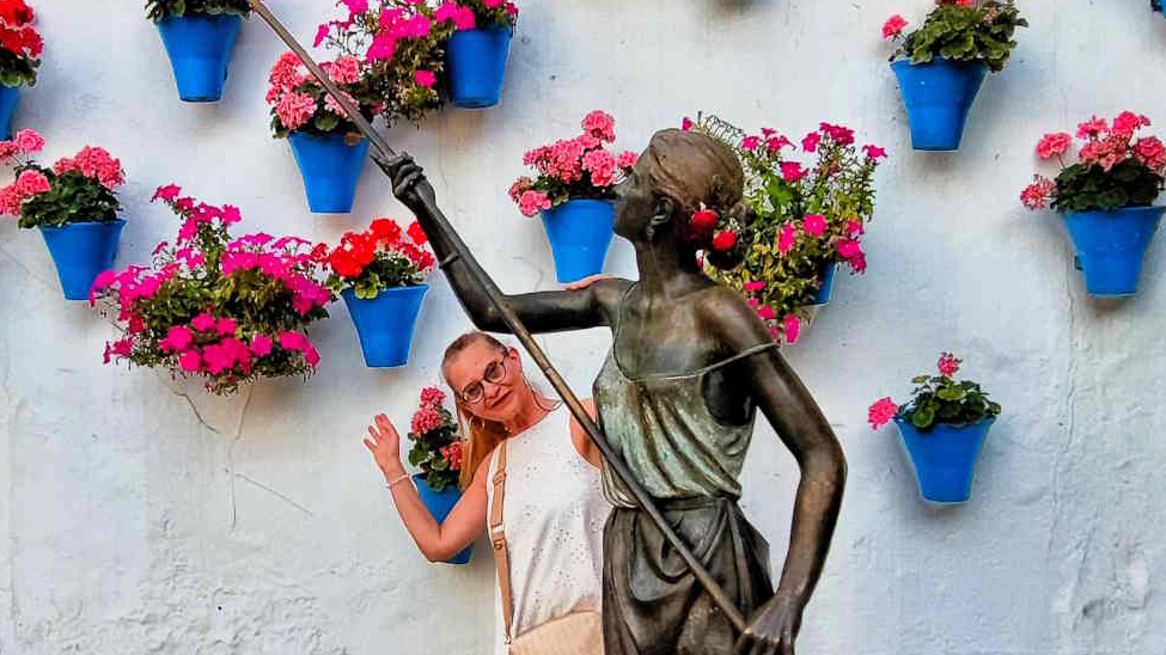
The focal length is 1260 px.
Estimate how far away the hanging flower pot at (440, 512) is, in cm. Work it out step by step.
Edges: (416, 475), (459, 564)
Physical span ≈ 30.4 cm
Span in the image = √((459 - 416)² + (564 - 475)²) = 99 px
Depth = focal length · physical span / span in the image = 1260 · 30.4 / 99 = 386.9 cm
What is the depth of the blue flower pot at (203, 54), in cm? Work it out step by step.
Edges: (198, 15), (198, 103)
Physical span ≈ 27.1 cm
Span in the image = 103 - 15 = 88 px
Depth = focal length · physical span / span in the image = 1260 · 27.1 / 88 = 388.0 cm
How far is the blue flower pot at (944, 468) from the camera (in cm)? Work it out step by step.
Edges: (895, 424), (993, 424)
Physical span ≈ 29.2 cm
Span in the image = 993 - 895 = 98 px
Depth = focal length · physical span / span in the image = 1260 · 29.2 / 98 = 375.4 cm
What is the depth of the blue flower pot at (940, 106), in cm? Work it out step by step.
Edges: (892, 73), (989, 73)
Physical span ≈ 28.8 cm
Span in the image = 989 - 892 = 97 px
Depth = focal length · physical span / span in the image = 1260 · 28.8 / 97 = 374.1 cm
